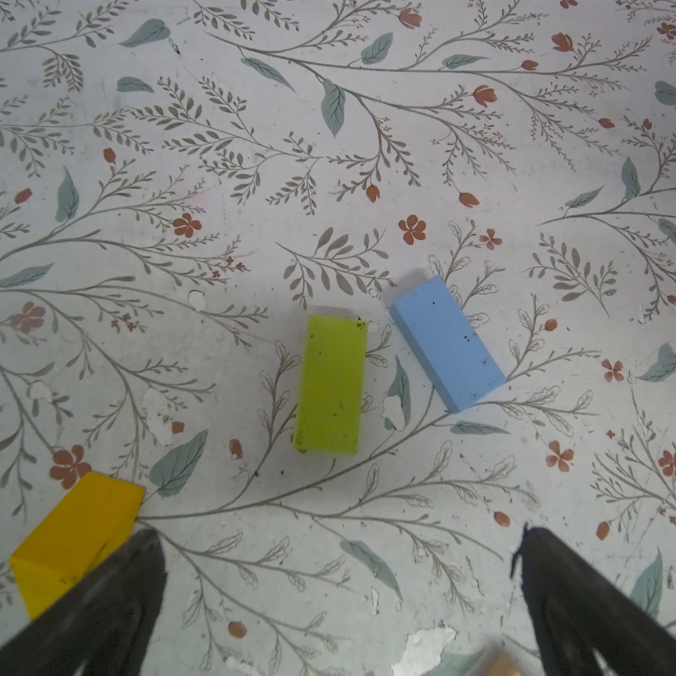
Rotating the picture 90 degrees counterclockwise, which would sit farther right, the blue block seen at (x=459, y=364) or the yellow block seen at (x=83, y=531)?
the yellow block
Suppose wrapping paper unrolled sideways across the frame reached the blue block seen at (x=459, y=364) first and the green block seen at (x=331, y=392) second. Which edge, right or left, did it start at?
right
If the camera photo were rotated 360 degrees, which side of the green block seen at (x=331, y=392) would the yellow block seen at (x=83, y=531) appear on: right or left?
left
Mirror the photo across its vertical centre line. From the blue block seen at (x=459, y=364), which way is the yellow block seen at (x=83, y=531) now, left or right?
right
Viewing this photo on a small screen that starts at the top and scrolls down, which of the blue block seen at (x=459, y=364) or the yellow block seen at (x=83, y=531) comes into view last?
the yellow block
